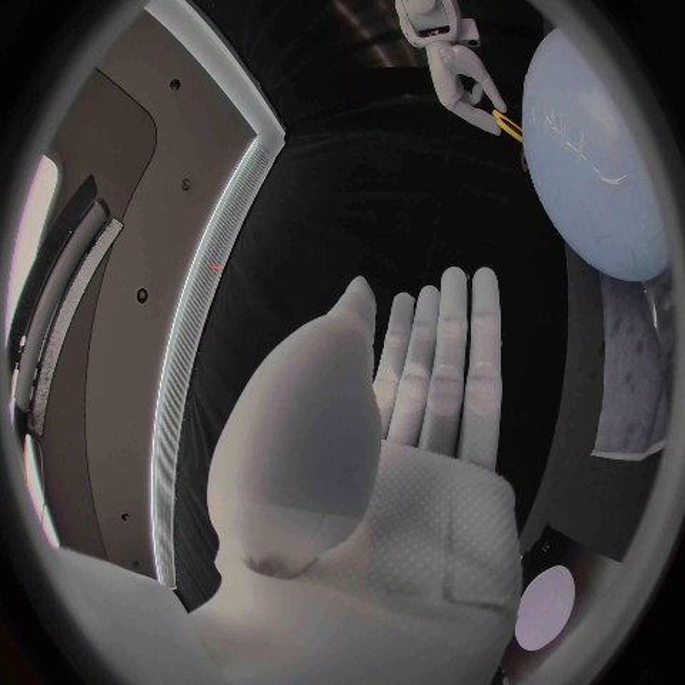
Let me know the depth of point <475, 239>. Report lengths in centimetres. Around 57.4 centimetres
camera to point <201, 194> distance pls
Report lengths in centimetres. Around 88.8 centimetres
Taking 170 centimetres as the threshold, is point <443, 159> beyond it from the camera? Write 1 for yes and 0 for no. 0
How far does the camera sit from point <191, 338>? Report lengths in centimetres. Around 106.3 centimetres
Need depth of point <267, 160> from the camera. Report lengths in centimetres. Around 116.4 centimetres
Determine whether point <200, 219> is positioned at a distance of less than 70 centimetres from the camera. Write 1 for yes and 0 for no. 0
